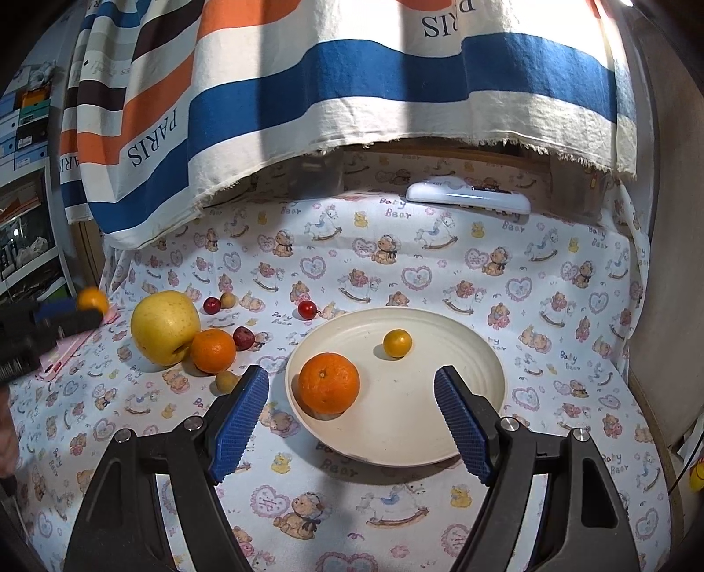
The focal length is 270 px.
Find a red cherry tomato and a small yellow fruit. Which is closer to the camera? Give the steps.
Red cherry tomato: pixel (306, 308), depth ~ 34.2 cm
Small yellow fruit: pixel (397, 342), depth ~ 25.9 cm
Depths: 25.9 < 34.2
Closer: small yellow fruit
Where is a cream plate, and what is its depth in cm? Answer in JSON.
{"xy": [394, 423], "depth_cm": 20.0}
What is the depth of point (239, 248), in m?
0.364
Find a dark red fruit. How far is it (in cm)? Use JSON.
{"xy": [211, 304], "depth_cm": 36.2}
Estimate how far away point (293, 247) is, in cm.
34.0
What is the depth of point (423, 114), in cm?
26.2
